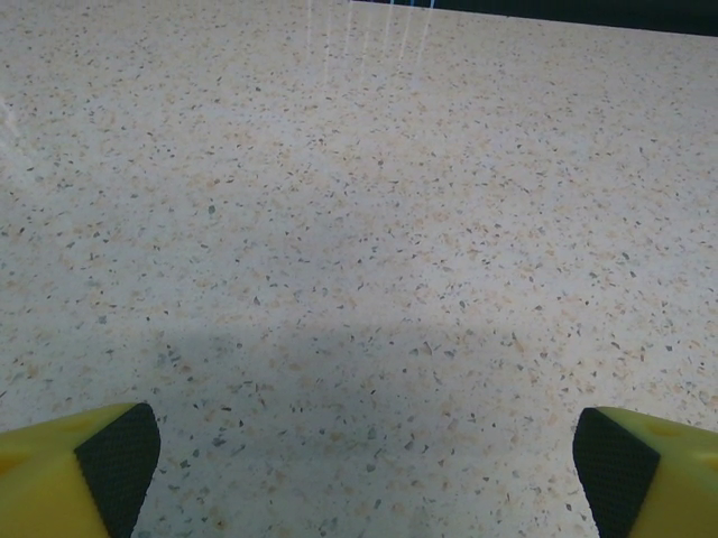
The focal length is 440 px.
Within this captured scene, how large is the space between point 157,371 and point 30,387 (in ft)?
0.140

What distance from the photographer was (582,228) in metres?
0.233

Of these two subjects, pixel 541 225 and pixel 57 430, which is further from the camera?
pixel 541 225

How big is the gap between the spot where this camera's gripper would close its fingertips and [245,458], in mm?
74

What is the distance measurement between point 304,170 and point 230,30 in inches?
6.28

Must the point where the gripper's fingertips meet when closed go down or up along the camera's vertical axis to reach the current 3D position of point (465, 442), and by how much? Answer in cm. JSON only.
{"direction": "down", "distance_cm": 3.0}

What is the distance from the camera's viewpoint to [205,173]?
22.6cm

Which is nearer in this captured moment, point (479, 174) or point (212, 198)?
point (212, 198)

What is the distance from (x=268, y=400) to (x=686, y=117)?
1.151 ft

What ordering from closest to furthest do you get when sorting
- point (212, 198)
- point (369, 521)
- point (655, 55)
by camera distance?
point (369, 521), point (212, 198), point (655, 55)

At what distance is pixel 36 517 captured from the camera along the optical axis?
0.200 ft

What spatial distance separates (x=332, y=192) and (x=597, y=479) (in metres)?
0.176

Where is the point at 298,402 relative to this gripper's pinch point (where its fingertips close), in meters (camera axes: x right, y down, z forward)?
(-0.023, 0.015, 0.068)

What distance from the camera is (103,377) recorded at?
159 millimetres

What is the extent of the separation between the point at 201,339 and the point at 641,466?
14.8 centimetres

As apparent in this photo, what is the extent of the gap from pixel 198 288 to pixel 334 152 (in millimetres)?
111

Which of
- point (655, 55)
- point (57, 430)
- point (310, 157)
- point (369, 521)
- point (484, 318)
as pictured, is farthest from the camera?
point (655, 55)

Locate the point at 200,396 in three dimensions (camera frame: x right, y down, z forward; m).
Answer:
(-0.058, 0.047, 0.159)

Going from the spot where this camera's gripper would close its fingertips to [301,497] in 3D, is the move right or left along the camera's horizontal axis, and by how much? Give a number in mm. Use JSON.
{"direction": "left", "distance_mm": 20}

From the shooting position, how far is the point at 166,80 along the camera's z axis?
0.272 meters

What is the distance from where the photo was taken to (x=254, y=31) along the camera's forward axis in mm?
319

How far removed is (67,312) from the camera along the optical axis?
17.2 centimetres

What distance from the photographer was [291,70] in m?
0.294

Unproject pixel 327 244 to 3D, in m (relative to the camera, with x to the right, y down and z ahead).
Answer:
(-0.015, -0.011, 0.207)

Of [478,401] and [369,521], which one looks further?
[478,401]

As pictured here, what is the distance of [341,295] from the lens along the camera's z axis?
0.628 ft

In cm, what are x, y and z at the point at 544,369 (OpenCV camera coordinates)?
(7.7, 4.2, 18.1)
